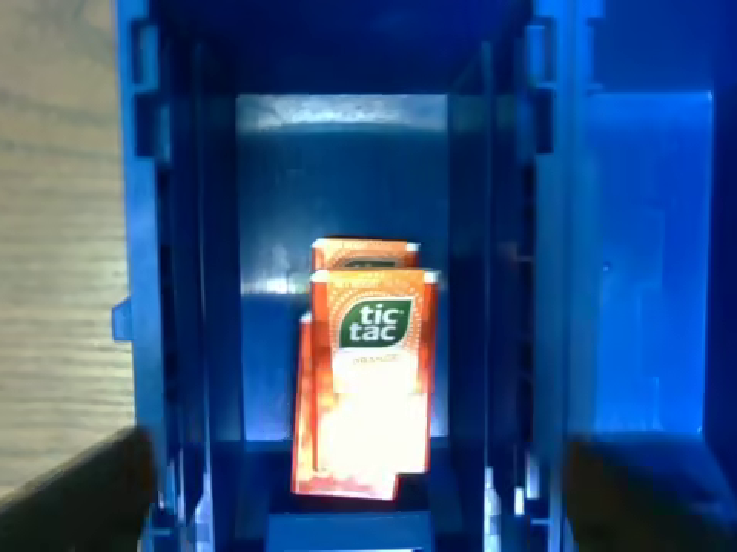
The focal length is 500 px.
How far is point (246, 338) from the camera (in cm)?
19.3
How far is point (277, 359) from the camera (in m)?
0.19
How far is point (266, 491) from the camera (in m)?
0.18
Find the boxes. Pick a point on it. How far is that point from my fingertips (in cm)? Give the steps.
Where the fingertips would meet: at (349, 460), depth ≈ 9.7 cm
Boxes: at (358, 469), depth ≈ 15.9 cm
Ahead = object depth − fingertip depth = 15.9 − 9.7 = 6.2 cm
Right of the fingertips ≈ 0.3 cm
Down from the fingertips ≈ 2.6 cm
Distance = √(ahead² + right² + down²) = √(6.2² + 0.3² + 2.6²) = 6.7 cm
